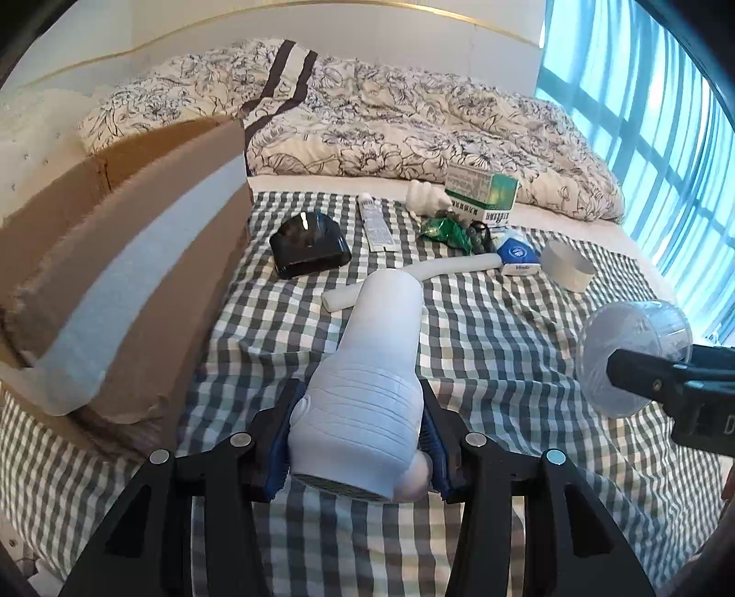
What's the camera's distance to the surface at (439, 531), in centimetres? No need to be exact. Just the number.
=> 12
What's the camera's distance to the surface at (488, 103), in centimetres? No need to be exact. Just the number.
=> 54
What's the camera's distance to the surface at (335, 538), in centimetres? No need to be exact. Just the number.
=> 12
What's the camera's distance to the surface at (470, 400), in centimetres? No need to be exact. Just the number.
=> 19
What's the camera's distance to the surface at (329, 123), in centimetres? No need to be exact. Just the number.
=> 50
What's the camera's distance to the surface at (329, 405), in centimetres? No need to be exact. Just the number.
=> 8
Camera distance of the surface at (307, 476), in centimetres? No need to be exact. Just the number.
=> 7
